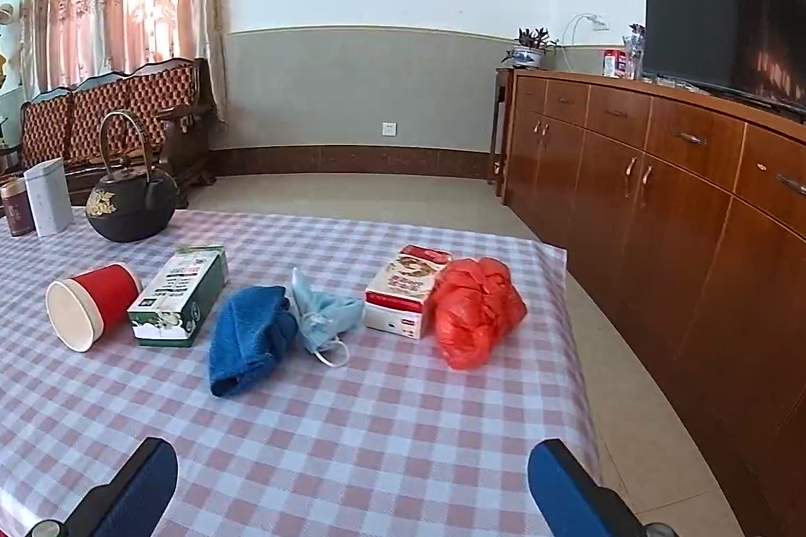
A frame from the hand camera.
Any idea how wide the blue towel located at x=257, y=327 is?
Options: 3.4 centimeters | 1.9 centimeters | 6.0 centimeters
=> 6.0 centimeters
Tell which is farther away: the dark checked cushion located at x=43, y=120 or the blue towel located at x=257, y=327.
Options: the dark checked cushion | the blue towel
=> the dark checked cushion
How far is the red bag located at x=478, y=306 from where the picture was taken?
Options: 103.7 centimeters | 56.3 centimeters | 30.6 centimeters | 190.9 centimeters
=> 30.6 centimeters
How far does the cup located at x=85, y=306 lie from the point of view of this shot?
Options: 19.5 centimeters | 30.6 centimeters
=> 30.6 centimeters
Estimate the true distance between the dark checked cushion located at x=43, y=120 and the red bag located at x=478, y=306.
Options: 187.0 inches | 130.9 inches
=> 130.9 inches
